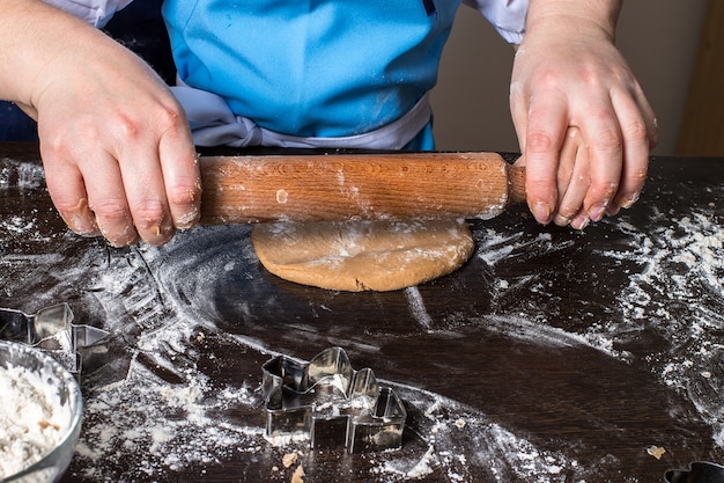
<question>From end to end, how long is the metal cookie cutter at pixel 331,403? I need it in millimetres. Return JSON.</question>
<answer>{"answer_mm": 83}</answer>
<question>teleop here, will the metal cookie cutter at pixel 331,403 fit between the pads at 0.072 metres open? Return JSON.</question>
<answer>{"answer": true}</answer>
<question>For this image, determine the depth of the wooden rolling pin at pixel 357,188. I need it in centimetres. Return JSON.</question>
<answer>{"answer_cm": 77.4}</answer>
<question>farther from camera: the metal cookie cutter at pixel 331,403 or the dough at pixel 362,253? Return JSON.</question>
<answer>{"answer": "dough"}</answer>
